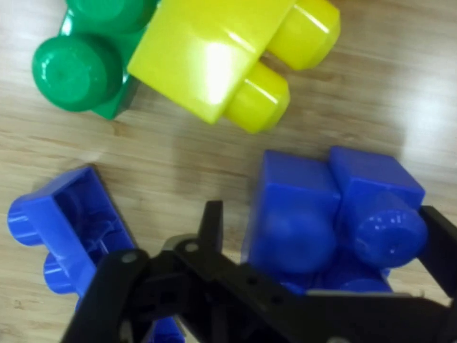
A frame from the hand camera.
The thin blue block @ 381,227 appears at a camera distance of 12.5 centimetres.
A gripper closing on the thin blue block @ 381,227 needs an opening of about 3.3 centimetres.
In this image, the depth of the yellow block @ 207,39 is roughly 12.4 centimetres.
The scene depth at the green block @ 84,81 is 12.4 centimetres.
